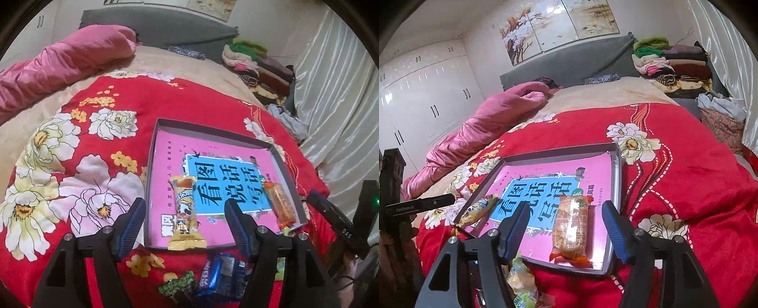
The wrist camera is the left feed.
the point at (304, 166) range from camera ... 363 mm.
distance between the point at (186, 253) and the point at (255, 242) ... 111 mm.
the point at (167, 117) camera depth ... 338 mm.
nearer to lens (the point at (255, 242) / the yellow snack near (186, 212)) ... The point at (255, 242).
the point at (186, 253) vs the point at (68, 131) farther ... The point at (68, 131).
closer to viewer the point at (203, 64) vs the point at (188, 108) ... The point at (188, 108).
